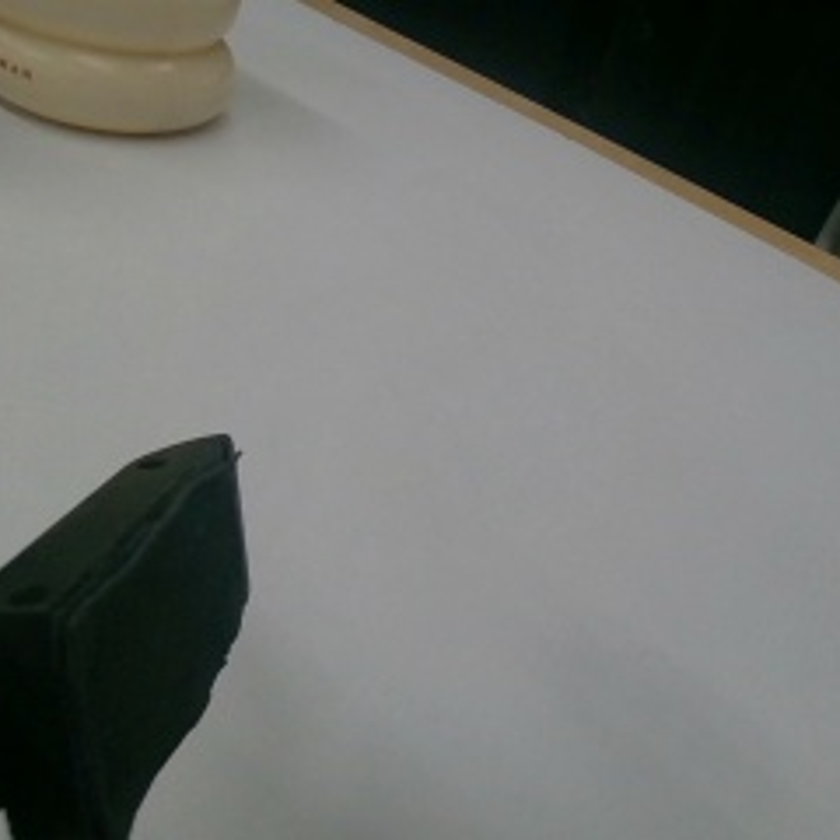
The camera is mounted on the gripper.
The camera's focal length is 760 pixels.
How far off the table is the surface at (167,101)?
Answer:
Its height is 18 millimetres.
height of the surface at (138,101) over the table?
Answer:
It's 18 millimetres up.
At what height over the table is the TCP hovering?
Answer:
The tips are 70 millimetres up.
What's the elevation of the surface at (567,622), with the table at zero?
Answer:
Its height is 0 millimetres.
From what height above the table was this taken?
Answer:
It's 140 millimetres up.
